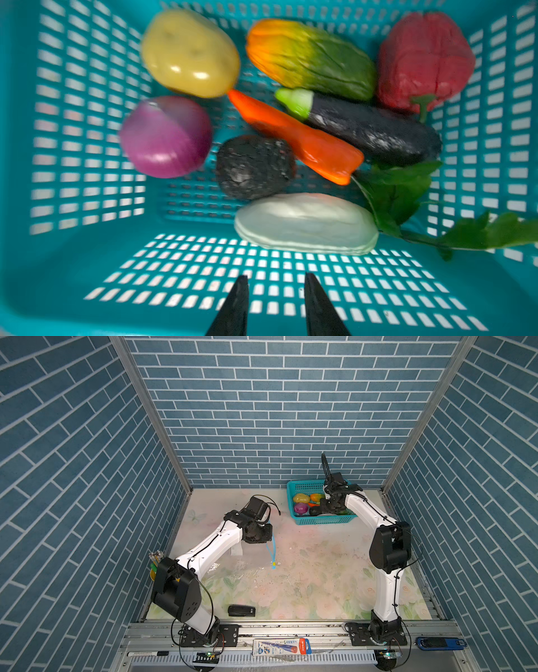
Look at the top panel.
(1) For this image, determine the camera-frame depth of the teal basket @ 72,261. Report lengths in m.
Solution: Close to 0.133 metres.
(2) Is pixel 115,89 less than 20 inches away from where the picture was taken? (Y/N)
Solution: Y
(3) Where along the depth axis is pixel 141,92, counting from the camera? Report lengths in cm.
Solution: The depth is 18.9 centimetres.
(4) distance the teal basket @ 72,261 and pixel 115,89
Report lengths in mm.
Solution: They're about 131 millimetres apart.
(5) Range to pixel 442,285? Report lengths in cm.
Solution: It's roughly 14.3 centimetres from the lens.
